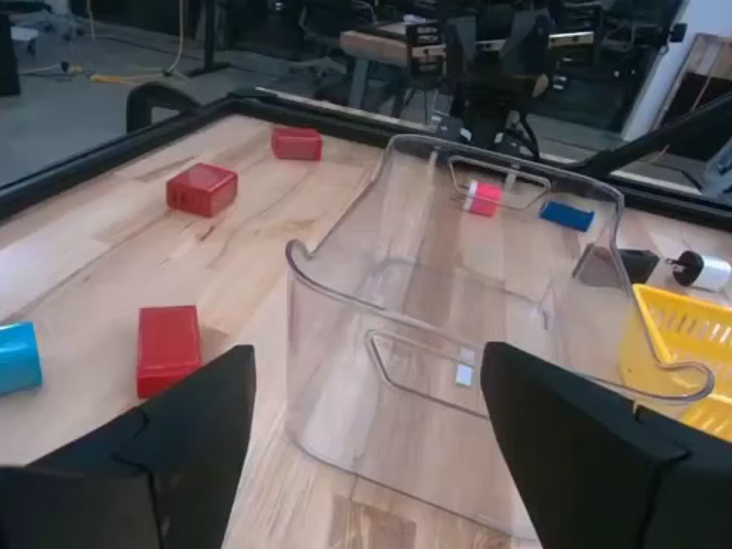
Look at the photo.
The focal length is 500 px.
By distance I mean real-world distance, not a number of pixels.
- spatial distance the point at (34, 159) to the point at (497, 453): 292.6 cm
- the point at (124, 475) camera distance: 5.3 cm
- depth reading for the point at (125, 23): 472.3 cm
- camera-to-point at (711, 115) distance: 64.9 cm
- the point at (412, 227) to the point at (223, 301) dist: 23.6 cm
